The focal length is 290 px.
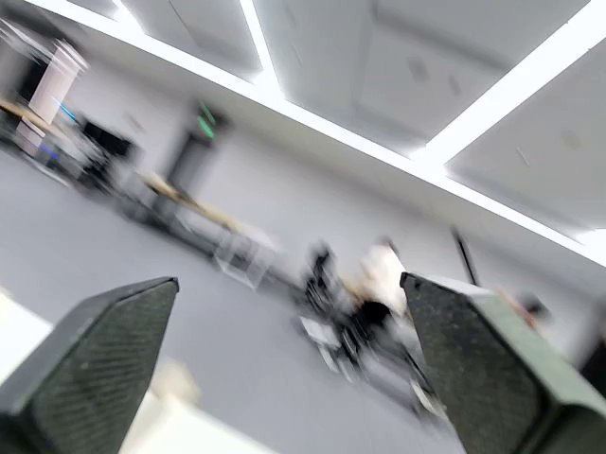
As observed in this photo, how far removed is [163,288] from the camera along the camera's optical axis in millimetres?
90

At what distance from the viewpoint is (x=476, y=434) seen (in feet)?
0.20

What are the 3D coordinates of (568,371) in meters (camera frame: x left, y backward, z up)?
(-0.048, -0.050, -0.022)

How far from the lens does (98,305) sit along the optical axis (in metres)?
0.07

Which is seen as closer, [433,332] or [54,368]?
[54,368]

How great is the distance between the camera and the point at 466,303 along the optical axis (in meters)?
0.07

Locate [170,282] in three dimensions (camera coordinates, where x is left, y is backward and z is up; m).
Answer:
(0.042, -0.095, -0.011)

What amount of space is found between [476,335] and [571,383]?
0.02m

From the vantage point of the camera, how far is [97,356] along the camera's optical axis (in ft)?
0.20

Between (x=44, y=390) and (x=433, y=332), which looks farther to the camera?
(x=433, y=332)

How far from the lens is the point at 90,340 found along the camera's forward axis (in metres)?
0.06

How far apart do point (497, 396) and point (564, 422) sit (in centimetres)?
1.2

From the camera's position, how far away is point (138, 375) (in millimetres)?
76

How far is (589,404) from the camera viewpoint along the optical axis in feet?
0.14

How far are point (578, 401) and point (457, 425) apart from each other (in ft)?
0.10

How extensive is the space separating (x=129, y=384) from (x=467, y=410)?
81mm

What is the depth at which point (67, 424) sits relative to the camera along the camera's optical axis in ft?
0.17

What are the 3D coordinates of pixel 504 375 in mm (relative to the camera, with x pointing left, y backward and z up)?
(-39, -55, -24)
